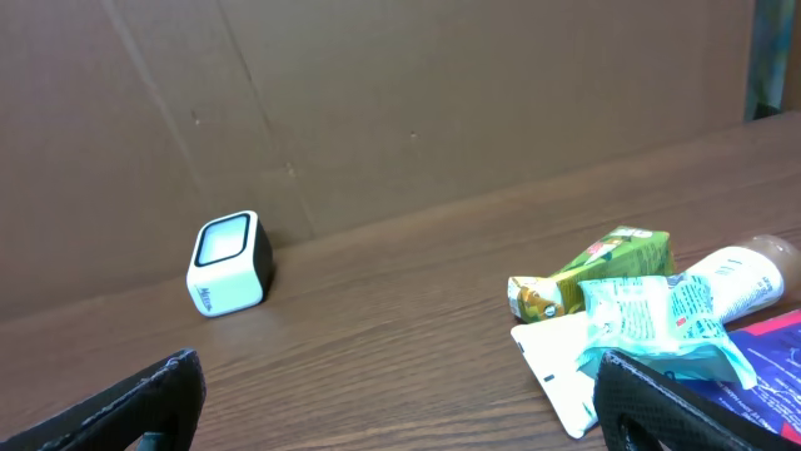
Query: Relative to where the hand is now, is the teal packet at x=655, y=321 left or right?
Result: Right.
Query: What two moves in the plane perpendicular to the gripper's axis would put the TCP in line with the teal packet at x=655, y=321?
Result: Right: 0.145m / down: 0.074m.
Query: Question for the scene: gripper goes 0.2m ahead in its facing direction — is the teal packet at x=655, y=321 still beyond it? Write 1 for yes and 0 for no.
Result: 0
